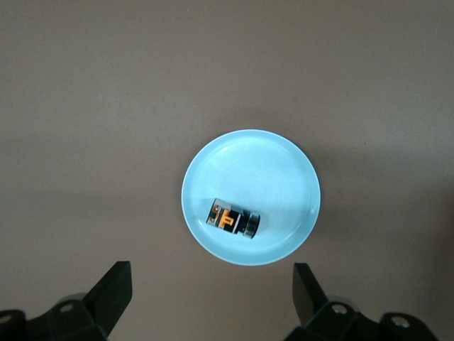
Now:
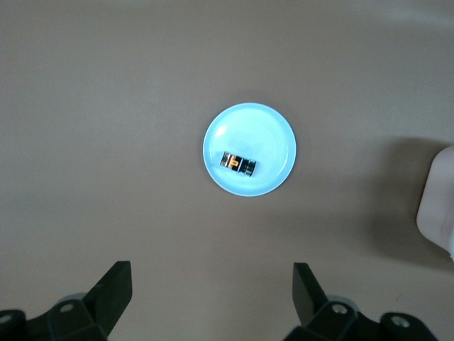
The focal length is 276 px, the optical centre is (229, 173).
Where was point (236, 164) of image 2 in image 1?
[231, 222]
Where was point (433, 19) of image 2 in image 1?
out of view
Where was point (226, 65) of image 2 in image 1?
[215, 71]
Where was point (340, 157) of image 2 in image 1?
[385, 206]
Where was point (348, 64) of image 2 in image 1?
[400, 67]
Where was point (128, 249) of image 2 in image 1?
hidden
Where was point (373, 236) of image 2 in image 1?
[433, 319]
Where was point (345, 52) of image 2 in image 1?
[396, 49]
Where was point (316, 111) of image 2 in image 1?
[350, 139]
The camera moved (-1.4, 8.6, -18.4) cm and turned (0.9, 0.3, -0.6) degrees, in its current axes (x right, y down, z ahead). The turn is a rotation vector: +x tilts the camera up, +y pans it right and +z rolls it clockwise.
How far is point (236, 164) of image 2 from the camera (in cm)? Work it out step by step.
Match in image 1: (231, 222)
Lens distortion: small
Without the rotation = (231, 222) rotated by (-0.9, -0.3, 0.6) degrees = (229, 226)
Shift in y = 226 - 164 = 62 px
Pixels from centre = 226 - 173 = 53 px
Depth = (focal length · move down - pixels from centre · move ahead) / shift = (276 · 8.6 - 53 · (-18.4)) / 62 = (2373.6 - (-975.2)) / 62 = 3348.8 / 62 = 54.0 cm
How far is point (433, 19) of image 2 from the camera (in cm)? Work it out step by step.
Match in image 1: out of view, so can't triangulate
Estimated depth ≈ 52.6 cm
